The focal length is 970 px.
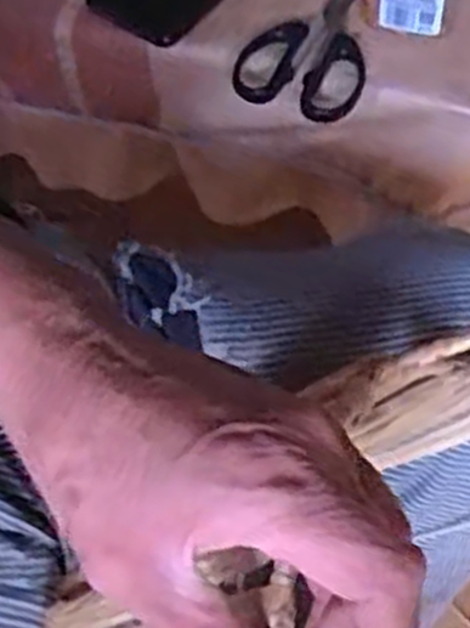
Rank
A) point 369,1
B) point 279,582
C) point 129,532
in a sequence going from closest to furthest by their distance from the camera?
point 129,532 → point 279,582 → point 369,1

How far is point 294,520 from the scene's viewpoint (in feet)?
0.83

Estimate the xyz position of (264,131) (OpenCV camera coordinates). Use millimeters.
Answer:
(20, -126, 669)

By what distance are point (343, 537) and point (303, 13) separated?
46.8 cm

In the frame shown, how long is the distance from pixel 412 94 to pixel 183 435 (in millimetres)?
397

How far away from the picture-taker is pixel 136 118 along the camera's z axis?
2.310ft

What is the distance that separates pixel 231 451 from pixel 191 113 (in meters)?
0.45

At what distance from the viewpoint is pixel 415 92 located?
604mm

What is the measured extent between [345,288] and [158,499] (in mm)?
245

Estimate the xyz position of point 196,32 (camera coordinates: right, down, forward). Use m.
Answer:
(-0.025, -0.185, 0.635)

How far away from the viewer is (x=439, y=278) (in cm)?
48.2

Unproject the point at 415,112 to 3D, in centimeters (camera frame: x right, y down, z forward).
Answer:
(11.5, -12.8, 60.9)

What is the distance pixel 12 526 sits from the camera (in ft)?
1.41

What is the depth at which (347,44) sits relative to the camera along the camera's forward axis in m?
0.62

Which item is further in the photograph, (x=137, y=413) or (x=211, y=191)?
(x=211, y=191)

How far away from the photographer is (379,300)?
19.05 inches

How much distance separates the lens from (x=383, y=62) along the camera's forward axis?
2.019ft

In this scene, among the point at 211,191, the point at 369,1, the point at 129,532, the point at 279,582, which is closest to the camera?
the point at 129,532

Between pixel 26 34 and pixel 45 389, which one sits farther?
pixel 26 34

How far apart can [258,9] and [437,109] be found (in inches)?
5.60

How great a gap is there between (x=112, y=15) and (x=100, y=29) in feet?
0.04

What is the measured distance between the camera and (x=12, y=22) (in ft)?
2.20

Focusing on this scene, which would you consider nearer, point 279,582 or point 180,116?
point 279,582
